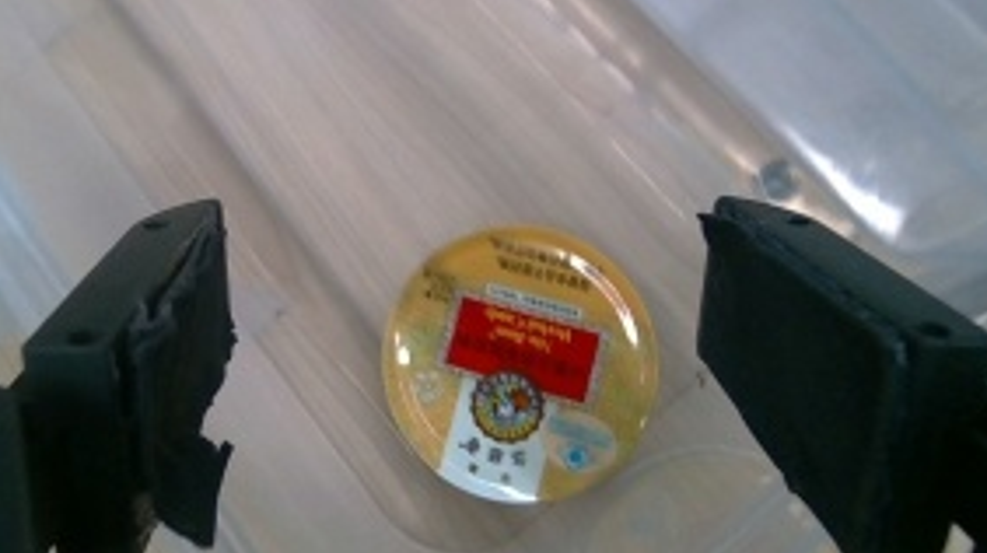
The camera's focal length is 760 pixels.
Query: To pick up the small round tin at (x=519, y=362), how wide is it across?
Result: 68 mm
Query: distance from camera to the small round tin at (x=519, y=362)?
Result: 191 mm
